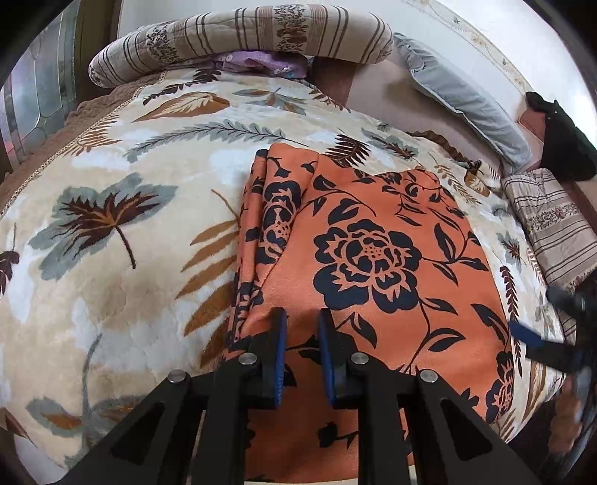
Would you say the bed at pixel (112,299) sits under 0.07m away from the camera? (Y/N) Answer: N
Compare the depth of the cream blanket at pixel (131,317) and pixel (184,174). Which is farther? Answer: pixel (184,174)
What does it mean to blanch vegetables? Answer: Boil them briefly, then chill in ice water
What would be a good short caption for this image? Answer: Gripper reaching toward folded floral fabric
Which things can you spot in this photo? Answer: An orange floral cloth, a leaf-patterned blanket, several pillows, a purple cloth, a black cloth and dark gripper fingers.
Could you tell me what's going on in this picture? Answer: A gripper is held over a folded orange cloth with black flowers, which lies on a bed covered with a leaf-patterned blanket.
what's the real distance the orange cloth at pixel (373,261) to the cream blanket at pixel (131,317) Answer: 0.161m
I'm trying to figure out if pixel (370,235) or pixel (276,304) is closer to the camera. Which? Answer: pixel (276,304)
